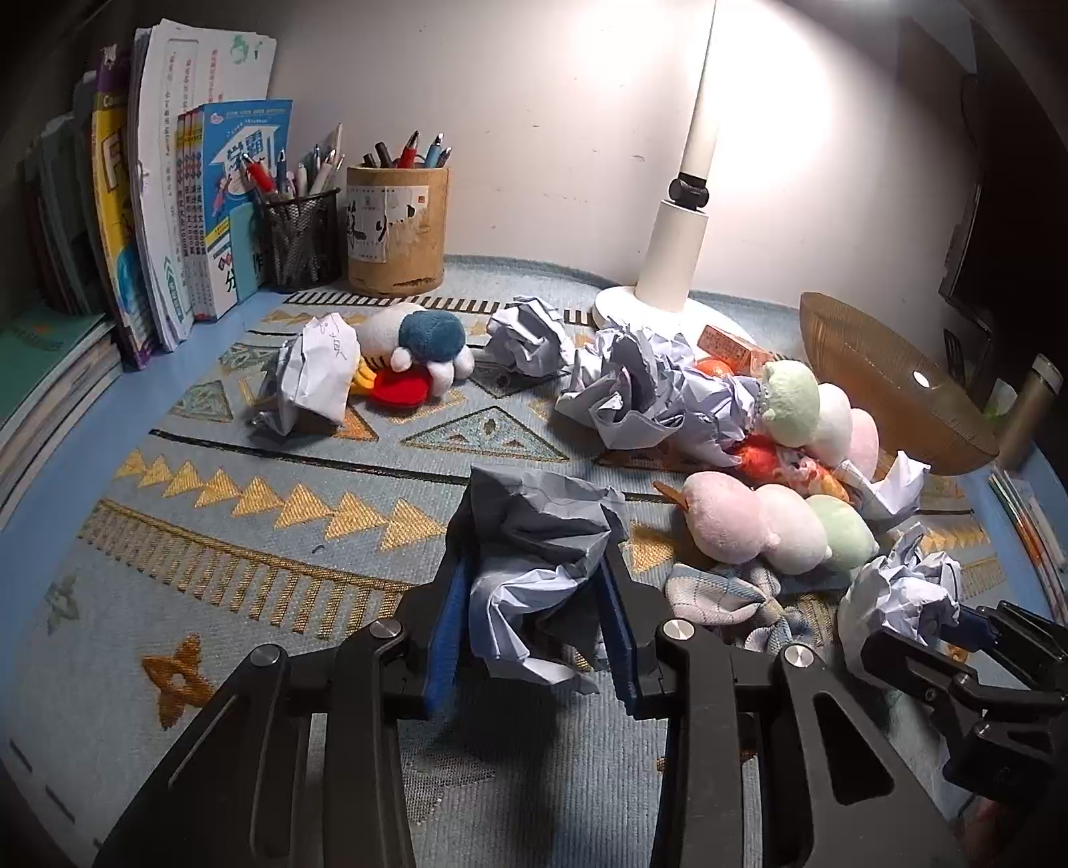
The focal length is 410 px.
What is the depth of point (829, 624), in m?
0.146
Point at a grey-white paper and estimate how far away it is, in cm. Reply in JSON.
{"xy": [528, 338], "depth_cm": 23.1}
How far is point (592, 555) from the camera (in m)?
0.103
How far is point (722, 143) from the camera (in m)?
0.301
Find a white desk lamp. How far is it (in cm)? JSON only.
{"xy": [661, 302], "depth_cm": 34.9}
